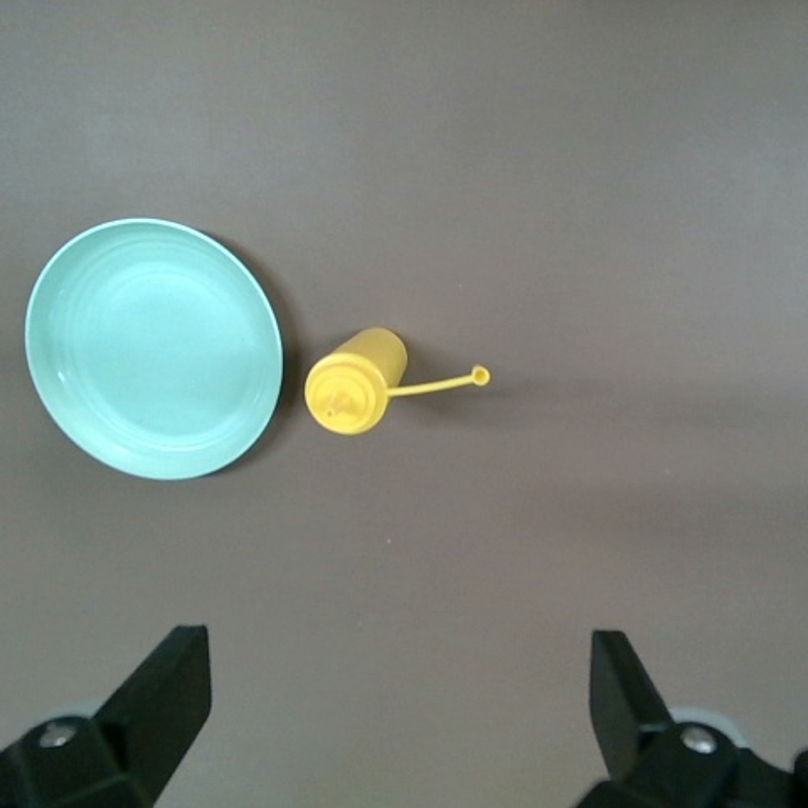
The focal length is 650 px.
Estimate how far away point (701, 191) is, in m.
0.470
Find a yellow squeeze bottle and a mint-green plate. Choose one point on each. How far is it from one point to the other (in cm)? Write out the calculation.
Yellow squeeze bottle: pixel (352, 382), depth: about 36.0 cm
Mint-green plate: pixel (154, 352), depth: about 51.2 cm
Difference across the image: about 18.2 cm
Depth difference = 51.2 - 36.0 = 15.2 cm
Total distance = sqrt(difference across the image^2 + depth difference^2) = sqrt(18.2^2 + 15.2^2) = 23.7 cm
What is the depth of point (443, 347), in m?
0.505
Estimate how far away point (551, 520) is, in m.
0.533
